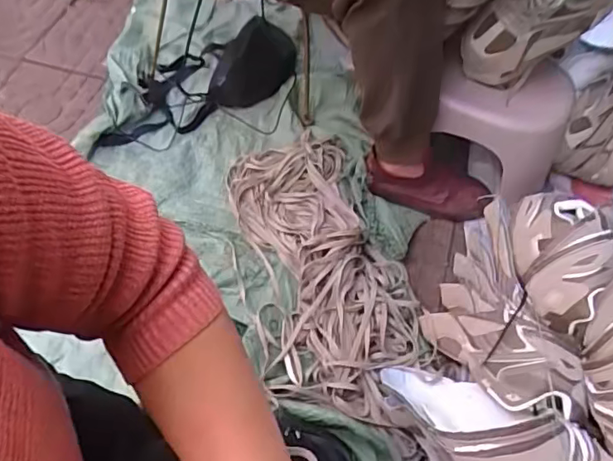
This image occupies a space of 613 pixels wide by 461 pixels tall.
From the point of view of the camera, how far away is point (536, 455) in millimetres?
567

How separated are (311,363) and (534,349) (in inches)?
12.44

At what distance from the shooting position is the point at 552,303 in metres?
0.68

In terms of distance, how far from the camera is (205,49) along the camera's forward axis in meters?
1.10

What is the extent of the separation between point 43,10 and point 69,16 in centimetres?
5.4

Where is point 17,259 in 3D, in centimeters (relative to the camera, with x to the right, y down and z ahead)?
(-12.2, 1.2, 22.5)

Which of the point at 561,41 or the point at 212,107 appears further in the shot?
the point at 212,107

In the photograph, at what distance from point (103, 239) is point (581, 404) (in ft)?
2.03

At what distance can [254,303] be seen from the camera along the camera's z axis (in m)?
0.86

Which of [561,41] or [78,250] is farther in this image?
[561,41]

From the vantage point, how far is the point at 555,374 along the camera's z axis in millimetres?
646

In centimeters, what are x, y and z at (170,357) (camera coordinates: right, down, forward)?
(-7.6, 7.1, 29.7)

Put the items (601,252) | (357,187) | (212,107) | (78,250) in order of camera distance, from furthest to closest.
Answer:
1. (212,107)
2. (357,187)
3. (601,252)
4. (78,250)

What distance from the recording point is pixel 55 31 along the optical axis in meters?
1.17

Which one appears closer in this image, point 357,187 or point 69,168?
point 69,168

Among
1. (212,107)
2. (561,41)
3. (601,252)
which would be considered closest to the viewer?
(601,252)

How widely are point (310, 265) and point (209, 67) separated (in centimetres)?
51.8

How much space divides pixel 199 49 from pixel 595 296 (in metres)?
0.88

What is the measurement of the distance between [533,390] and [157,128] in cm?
78.5

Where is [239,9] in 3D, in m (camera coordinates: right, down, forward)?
(-0.143, -0.473, 1.138)

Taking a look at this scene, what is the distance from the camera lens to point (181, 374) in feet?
0.97

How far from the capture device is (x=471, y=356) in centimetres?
73.4

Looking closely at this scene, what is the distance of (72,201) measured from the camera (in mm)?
253
